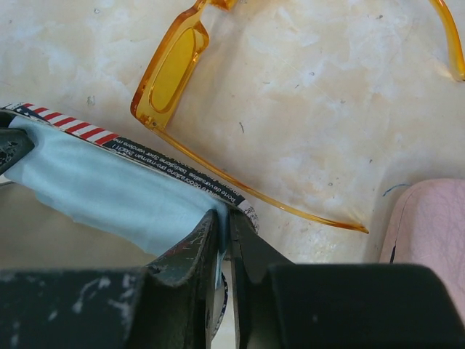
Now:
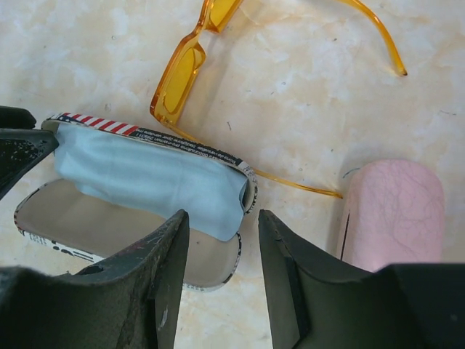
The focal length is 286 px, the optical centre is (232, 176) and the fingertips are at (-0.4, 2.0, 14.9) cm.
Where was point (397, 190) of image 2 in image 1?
[463, 222]
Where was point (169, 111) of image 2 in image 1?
[158, 110]
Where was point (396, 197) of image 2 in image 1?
[463, 232]
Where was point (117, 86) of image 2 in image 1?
[101, 74]
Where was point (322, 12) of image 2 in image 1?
out of view
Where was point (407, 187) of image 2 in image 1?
out of view
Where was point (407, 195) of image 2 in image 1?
out of view
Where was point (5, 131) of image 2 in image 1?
out of view
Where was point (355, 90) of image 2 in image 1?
[404, 84]
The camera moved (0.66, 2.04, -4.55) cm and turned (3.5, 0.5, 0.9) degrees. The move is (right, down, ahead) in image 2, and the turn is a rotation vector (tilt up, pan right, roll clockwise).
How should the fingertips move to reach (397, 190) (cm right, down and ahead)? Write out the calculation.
In image 1: (463, 222)
Lens distortion: small
Corrected for the turn = (463, 222) rotated by (-3.5, -0.5, -0.9) degrees = (462, 236)
Disparity in x = 462 - 397 = 65 px
Pixels from centre = 462 - 232 = 230 px
Depth = (focal length * move right - pixels from centre * move ahead) / disparity = (286 * 0.66 - 230 * (-4.55)) / 65 = (188.76 - (-1046.5)) / 65 = 1235.26 / 65 = 19.0 cm
Right of the camera = (x - centre x) * depth / focal length = (397 - 232) * 19.0 / 286 = 11.0 cm
Down from the camera = (y - centre y) * depth / focal length = (190 - 176) * 19.0 / 286 = 0.9 cm
From the fingertips = (right, down, depth) - fingertips = (11.0, 0.9, 19.0) - (-0.4, 2.0, 14.9) = (11.4, -1.1, 4.1) cm
Would the fingertips close on that exact spot? no
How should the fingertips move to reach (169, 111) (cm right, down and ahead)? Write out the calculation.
In image 1: (158, 110)
Lens distortion: small
Corrected for the turn = (158, 110) rotated by (-3.5, -0.5, -0.9) degrees = (155, 129)
Disparity in y = 129 - 111 = 18 px
Pixels from centre = 129 - 176 = -47 px
Depth = (focal length * move down - pixels from centre * move ahead) / disparity = (286 * 2.04 - (-47) * (-4.55)) / 18 = (583.44 - 213.85) / 18 = 369.59 / 18 = 20.5 cm
Right of the camera = (x - centre x) * depth / focal length = (169 - 232) * 20.5 / 286 = -4.5 cm
Down from the camera = (y - centre y) * depth / focal length = (111 - 176) * 20.5 / 286 = -4.7 cm
From the fingertips = (right, down, depth) - fingertips = (-4.5, -4.7, 20.5) - (-0.4, 2.0, 14.9) = (-4.1, -6.7, 5.6) cm
Would the fingertips close on that exact spot? no
